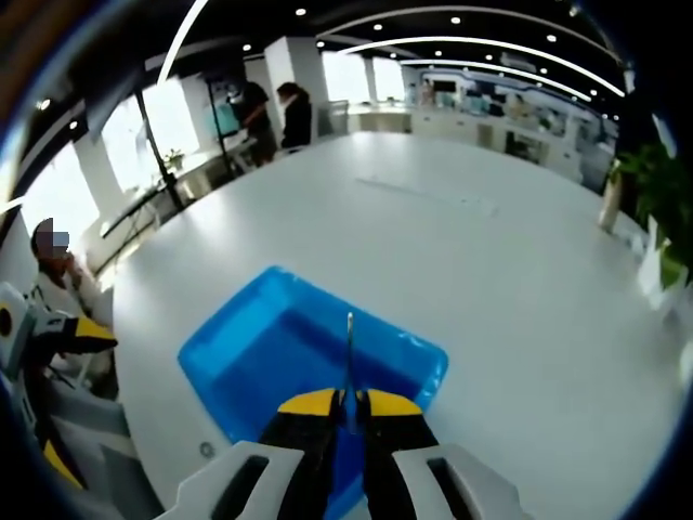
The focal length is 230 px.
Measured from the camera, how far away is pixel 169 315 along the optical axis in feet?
0.81

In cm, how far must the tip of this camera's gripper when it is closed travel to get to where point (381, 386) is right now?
4.7

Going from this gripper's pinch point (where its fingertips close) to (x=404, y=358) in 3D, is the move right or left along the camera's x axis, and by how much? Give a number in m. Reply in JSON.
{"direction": "right", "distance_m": 0.034}

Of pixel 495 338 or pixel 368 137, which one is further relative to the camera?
pixel 368 137

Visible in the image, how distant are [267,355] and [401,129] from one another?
316.5 cm

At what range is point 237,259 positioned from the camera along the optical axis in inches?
12.39

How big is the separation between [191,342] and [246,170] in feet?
7.44

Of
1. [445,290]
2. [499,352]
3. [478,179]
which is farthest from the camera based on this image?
[478,179]

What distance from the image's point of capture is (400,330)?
0.453ft

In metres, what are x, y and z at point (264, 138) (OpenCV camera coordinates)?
(-0.916, -1.519, 2.040)

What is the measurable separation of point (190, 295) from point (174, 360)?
10.7cm

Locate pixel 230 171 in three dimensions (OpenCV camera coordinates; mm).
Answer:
(-956, -853, 1525)

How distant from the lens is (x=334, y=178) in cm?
49.8

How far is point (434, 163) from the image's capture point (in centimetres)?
52.6

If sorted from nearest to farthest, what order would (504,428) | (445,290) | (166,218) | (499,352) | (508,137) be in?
1. (504,428)
2. (499,352)
3. (445,290)
4. (166,218)
5. (508,137)

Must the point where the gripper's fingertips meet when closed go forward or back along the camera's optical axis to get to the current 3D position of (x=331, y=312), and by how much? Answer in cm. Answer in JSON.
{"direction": "forward", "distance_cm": 5.1}

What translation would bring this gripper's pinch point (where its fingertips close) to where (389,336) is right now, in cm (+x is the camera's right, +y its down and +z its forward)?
(2.2, -2.4, 1.9)

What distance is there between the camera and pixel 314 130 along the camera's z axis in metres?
1.41

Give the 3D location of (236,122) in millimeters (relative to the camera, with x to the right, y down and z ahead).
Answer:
(-872, -1203, 1325)

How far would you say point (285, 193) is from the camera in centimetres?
47.3

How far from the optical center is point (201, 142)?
8.976 ft

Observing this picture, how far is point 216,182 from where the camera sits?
2255 millimetres

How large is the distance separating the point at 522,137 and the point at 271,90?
426.7cm

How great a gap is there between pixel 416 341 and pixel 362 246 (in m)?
0.18

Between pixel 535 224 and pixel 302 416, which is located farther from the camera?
pixel 535 224

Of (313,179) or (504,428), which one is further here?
(313,179)

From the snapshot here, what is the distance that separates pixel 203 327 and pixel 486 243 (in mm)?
343
